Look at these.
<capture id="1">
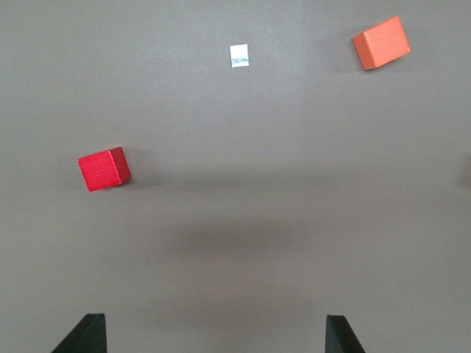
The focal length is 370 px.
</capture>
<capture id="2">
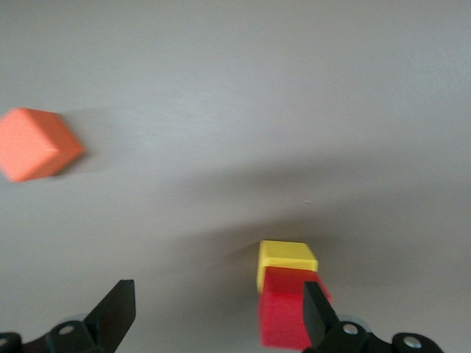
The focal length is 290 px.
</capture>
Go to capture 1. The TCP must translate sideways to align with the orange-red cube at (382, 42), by 191 mm to the right.
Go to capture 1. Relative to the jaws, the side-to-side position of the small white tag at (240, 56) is 9 mm to the right.
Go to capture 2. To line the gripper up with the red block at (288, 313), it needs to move 50 mm to the right.
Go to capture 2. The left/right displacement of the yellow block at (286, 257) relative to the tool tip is 57 mm to the right.
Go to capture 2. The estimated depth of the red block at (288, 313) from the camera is 222 mm.
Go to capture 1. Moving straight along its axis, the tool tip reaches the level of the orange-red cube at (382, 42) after 333 mm.
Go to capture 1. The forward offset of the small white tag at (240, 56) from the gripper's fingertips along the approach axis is 383 mm.
